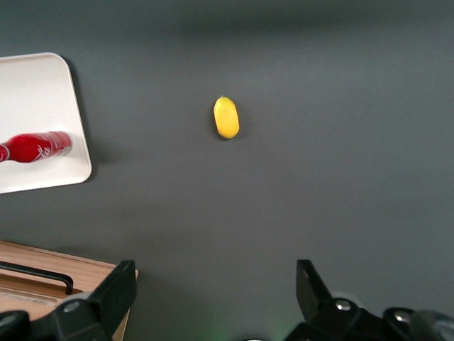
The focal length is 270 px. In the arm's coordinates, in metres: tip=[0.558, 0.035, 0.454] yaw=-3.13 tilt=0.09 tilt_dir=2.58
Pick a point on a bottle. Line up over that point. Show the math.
Bottle: pixel (25, 148)
Where the gripper would land: (211, 159)
Gap right in the image ≈ -0.290 m
Gap up in the image ≈ 0.045 m
Image right, in the arm's axes = (cos(yaw), sin(yaw)) = (cos(-3.13), sin(-3.13)) = (-1.000, -0.012)
Image up, in the arm's axes = (-sin(yaw), cos(yaw)) = (0.012, -1.000)
Move = gap right × image right + gap up × image up = -0.290 × (-1.000, -0.012) + 0.045 × (0.012, -1.000) = (0.291, -0.042) m
Target = tip + move = (0.558, 0.035) + (0.291, -0.042) = (0.849, -0.007) m
Distance to move = √(0.291² + (-0.042)²) = 0.294 m
Lined up to begin with (within 0.02 m)? 0.294 ≥ 0.02, so no
